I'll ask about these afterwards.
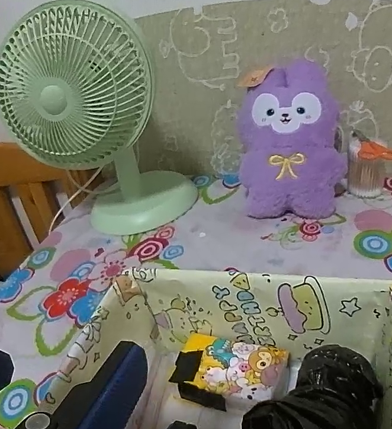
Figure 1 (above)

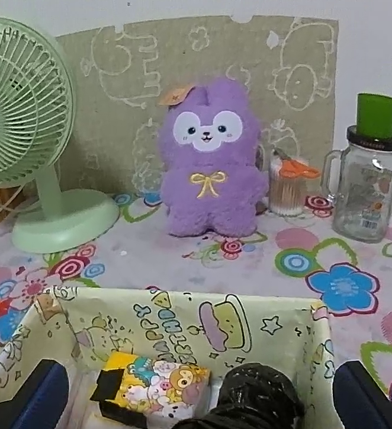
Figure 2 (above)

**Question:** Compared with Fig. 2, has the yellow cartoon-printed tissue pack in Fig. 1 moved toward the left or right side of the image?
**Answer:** Right.

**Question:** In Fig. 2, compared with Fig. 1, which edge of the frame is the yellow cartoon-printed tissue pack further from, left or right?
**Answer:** Right.

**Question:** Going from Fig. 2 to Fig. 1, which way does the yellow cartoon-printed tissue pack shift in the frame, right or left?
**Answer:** Right.

